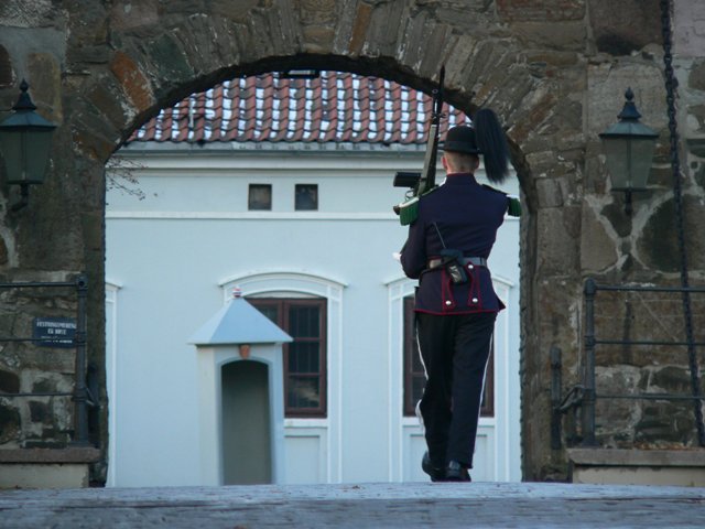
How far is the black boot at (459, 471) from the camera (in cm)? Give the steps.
Opposite edges: (444, 476), (470, 476)
True span ≈ 14.3 cm
Apparent span = 470 − 444 = 26 px
Focal length ≈ 7750 px
Depth = focal length × true span / apparent span = 7750 × 14.3 / 26 = 4262.5 cm
